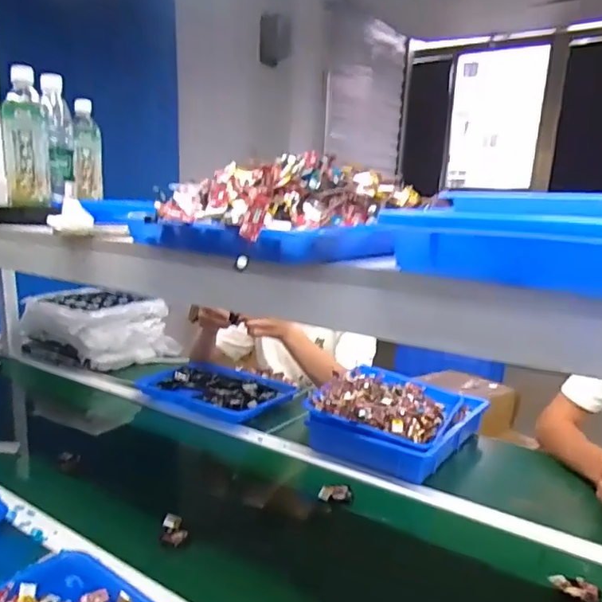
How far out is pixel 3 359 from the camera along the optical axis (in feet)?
4.411

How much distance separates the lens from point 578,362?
1.420 feet

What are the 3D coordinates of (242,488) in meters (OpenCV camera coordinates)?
(-0.137, 0.439, 1.248)

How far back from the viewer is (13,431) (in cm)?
145.8

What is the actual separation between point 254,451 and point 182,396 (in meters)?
0.228

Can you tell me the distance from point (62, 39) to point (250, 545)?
1.513 m

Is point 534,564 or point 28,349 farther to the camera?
point 28,349

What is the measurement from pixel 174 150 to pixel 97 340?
50.60 inches

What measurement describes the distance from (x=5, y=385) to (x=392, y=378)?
3.222 feet

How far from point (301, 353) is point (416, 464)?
351 millimetres

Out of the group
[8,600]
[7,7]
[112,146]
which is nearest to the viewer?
[8,600]

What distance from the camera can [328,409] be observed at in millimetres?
965

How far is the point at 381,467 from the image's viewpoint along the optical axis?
915 mm

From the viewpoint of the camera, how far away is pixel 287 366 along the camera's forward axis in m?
1.357

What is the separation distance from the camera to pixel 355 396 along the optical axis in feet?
3.410

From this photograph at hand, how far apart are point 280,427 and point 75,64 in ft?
4.229

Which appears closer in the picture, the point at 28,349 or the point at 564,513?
the point at 564,513

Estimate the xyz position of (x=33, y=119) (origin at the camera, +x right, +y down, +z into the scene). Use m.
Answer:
(-0.374, -0.253, 0.759)

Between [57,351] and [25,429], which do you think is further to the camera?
[25,429]

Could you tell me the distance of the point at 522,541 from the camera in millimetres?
748

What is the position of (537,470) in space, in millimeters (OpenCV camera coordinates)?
(417, 302, 988)

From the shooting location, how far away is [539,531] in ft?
2.515

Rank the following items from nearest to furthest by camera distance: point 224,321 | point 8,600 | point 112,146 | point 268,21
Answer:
point 8,600 < point 224,321 < point 112,146 < point 268,21
